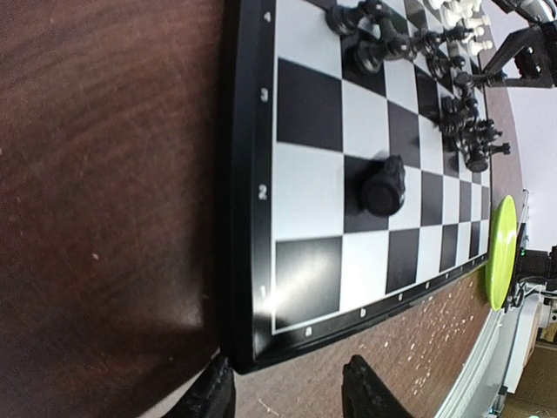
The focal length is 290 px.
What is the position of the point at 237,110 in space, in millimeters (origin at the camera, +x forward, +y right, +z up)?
(89, -16, 34)

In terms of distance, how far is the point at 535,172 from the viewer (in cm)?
49.0

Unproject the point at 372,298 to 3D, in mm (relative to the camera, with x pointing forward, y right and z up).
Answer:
(126, 39, -37)

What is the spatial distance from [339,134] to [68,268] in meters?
0.106

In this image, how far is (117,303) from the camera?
0.260 ft

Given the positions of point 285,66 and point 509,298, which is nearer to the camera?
point 285,66

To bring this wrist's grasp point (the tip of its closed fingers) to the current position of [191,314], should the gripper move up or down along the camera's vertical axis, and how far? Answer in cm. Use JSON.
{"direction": "up", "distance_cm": 1.9}

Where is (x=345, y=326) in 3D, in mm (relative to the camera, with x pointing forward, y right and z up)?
(116, 25, -46)

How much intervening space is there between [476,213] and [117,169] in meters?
0.258

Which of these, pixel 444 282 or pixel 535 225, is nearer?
pixel 444 282

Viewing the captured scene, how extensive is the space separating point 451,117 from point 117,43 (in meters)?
0.188

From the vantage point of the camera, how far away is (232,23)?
0.302ft

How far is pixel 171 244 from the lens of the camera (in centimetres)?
9.0

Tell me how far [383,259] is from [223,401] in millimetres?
91

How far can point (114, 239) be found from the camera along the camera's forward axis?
0.259 ft

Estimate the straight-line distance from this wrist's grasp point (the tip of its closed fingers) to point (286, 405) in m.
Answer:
0.047

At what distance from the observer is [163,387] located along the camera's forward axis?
8.8 centimetres

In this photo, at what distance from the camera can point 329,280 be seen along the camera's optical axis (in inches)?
4.30

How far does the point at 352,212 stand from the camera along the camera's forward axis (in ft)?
0.378

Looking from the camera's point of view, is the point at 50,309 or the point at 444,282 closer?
the point at 50,309

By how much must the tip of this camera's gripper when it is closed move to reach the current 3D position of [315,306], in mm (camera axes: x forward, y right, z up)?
(13, 10, 20)

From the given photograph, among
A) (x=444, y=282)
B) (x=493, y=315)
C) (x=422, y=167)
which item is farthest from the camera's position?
(x=493, y=315)

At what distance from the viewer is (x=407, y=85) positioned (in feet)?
0.458

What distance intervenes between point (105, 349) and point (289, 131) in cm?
9.5

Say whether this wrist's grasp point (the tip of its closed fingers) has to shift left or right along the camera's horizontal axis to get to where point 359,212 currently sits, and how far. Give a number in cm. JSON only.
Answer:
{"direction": "right", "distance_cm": 2.9}

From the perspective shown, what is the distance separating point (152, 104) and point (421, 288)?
16.2 cm

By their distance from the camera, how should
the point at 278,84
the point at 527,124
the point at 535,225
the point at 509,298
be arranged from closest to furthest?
the point at 278,84
the point at 509,298
the point at 527,124
the point at 535,225
